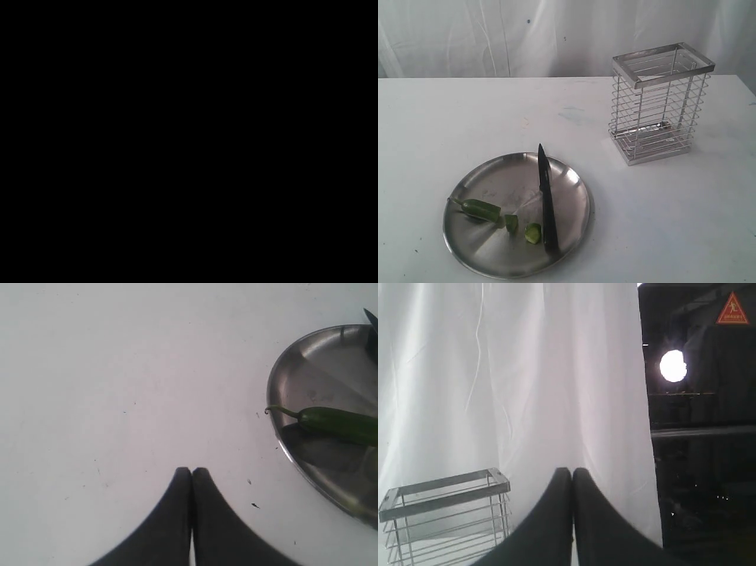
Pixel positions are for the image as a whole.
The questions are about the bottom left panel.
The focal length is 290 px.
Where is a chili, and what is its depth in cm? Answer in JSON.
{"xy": [336, 423], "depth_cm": 27.7}
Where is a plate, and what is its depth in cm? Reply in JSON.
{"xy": [295, 359], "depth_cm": 33.9}
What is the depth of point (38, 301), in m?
0.444
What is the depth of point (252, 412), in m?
0.314
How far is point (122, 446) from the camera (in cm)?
29.5
